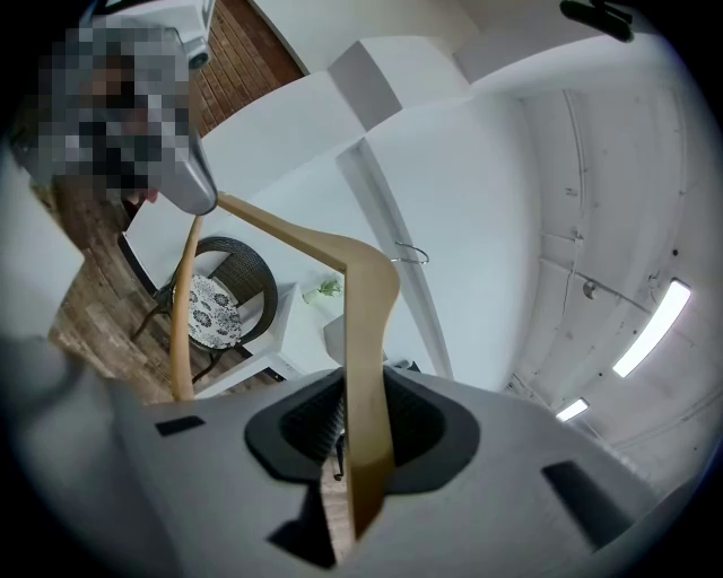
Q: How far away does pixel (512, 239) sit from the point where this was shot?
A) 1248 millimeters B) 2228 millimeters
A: A) 1248 millimeters
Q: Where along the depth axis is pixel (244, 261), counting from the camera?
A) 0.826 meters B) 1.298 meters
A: A) 0.826 meters
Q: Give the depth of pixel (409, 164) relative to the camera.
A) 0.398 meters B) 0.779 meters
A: B) 0.779 meters
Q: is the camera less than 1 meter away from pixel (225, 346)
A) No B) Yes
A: B) Yes
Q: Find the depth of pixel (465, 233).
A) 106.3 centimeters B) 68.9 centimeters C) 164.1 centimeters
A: A) 106.3 centimeters
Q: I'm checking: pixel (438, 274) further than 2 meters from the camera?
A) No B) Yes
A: A) No
